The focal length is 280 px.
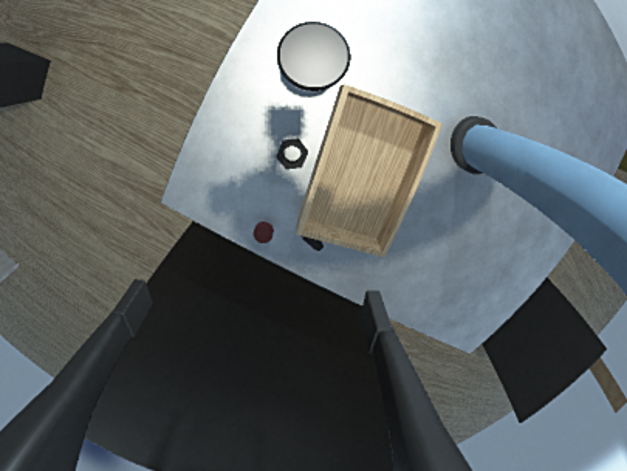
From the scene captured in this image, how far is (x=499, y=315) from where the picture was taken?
57.1cm

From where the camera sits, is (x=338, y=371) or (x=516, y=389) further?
(x=516, y=389)

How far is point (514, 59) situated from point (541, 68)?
0.067m

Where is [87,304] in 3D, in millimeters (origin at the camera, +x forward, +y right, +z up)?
(1656, -1754, -563)

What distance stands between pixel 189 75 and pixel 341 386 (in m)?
1.333

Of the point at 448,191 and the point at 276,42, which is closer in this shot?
the point at 276,42

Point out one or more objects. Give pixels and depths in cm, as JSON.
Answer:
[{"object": "nut", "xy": [288, 161], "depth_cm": 38.0}, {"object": "cap", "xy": [263, 233], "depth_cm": 42.9}, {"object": "can", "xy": [313, 56], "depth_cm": 23.3}, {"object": "tray", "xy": [366, 171], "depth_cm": 39.9}]

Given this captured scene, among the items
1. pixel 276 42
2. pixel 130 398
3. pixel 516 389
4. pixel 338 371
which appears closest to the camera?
pixel 276 42

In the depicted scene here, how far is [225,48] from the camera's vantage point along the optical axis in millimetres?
963

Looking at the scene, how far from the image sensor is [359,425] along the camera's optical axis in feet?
2.201

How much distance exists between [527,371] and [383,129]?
1.342 m

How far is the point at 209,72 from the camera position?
3.304ft

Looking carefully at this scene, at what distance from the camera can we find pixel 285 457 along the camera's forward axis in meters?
0.489

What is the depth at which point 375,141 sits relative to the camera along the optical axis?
0.379 meters

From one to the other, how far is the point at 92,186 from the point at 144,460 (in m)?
1.472

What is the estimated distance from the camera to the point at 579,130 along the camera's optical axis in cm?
35.9

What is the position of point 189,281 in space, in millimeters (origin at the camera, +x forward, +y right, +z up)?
(755, -358, -135)

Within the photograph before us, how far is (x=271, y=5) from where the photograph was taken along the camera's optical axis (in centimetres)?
28.4
